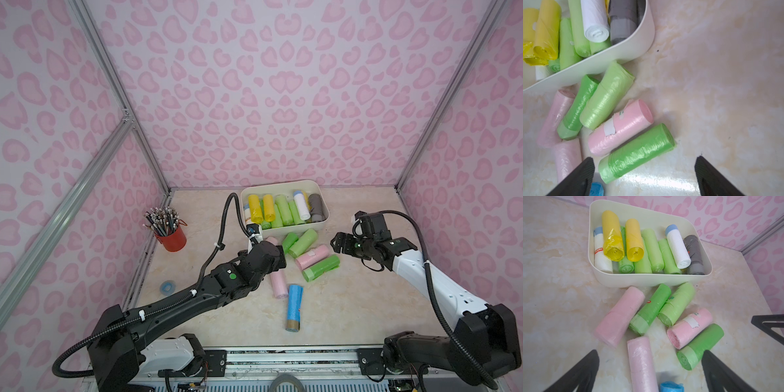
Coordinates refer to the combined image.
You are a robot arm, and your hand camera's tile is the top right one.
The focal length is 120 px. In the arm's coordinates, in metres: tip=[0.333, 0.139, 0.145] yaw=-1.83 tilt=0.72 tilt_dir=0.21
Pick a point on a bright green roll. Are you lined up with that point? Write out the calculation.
Bright green roll: at (637, 152)
Where the gripper would land if lowered vertically: (664, 142)
Offset right in the picture: about -0.048 m
Offset up in the picture: about -0.018 m
Picture right, in the arm's axes = (cos(yaw), sin(yaw)) = (cos(-1.83), sin(-1.83)) = (-0.256, -0.967)
Picture up, in the arm's axes = (-sin(yaw), cos(yaw)) = (0.967, -0.256)
Move = offset right * picture right + offset up * picture up = -0.048 * (-0.256, -0.967) + (-0.018) * (0.967, -0.256) = (-0.005, 0.051) m
Goal = tip + move = (0.333, 0.139) + (-0.005, 0.051) = (0.328, 0.190) m
Length of the move = sqrt((-0.005)^2 + 0.051^2) = 0.051 m
Lined up (within 0.02 m)? 0.051 >= 0.02, so no
